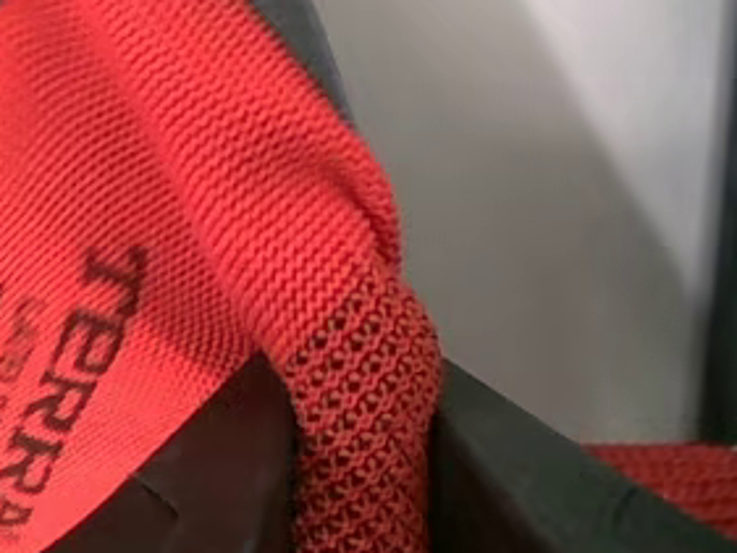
- estimated 3D distance, the surface at (208,457) to the surface at (462,397): 2.6 cm.
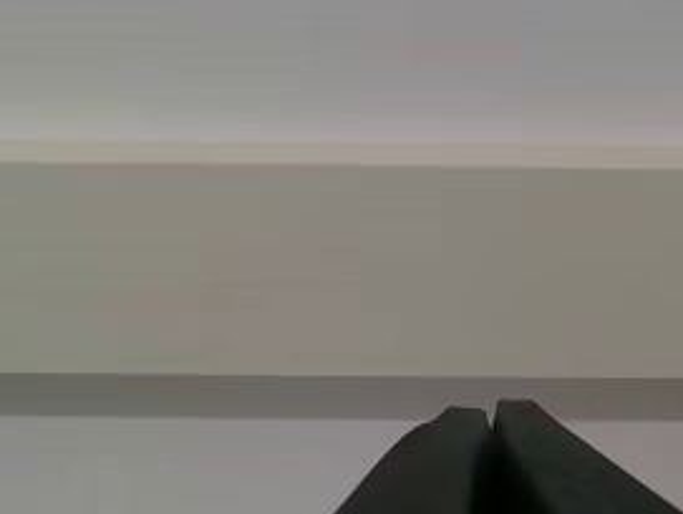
- estimated 3D distance, the surface at (422,215) to the surface at (291,217): 5.0 cm.
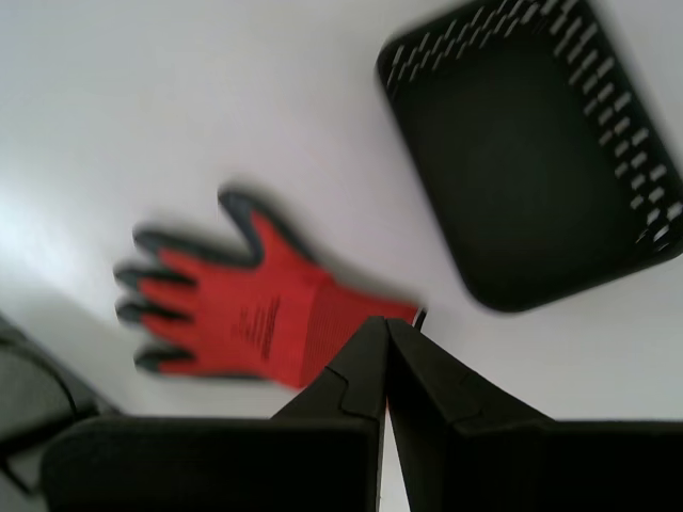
- estimated 3D distance, the surface at (327,42) to the surface at (422,454): 32.3 cm.
